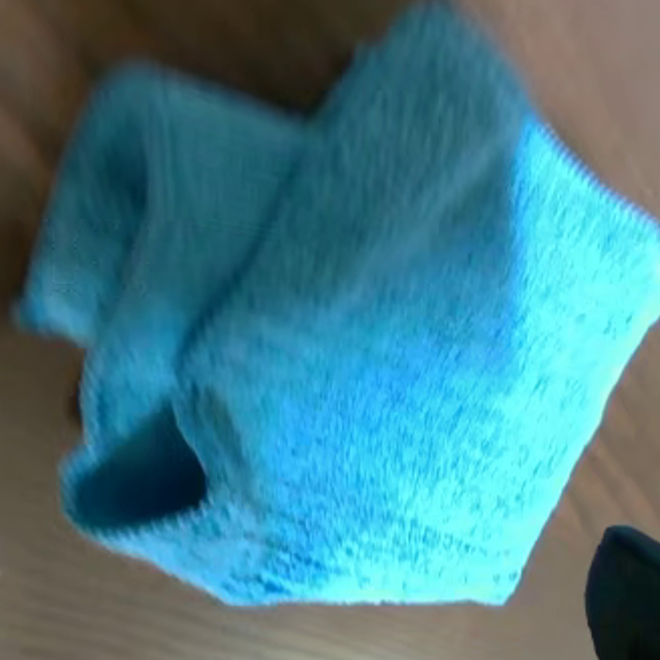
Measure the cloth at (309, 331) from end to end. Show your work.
Physical size ≈ 12.6 cm
Opposite edges: (177, 575), (474, 28)
Size in pixels = √((474 − 177)² + (575 − 28)²) = 622 px
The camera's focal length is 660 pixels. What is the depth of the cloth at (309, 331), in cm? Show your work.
Distance = focal length × physical size ÷ size in pixels = 660 × 12.6 ÷ 622 = 13.4 cm
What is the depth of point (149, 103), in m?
0.117
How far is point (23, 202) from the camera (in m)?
0.131
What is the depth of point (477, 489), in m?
0.168
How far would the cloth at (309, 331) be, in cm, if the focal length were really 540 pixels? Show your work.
Distance = focal length × physical size ÷ size in pixels = 540 × 12.6 ÷ 622 = 10.9 cm
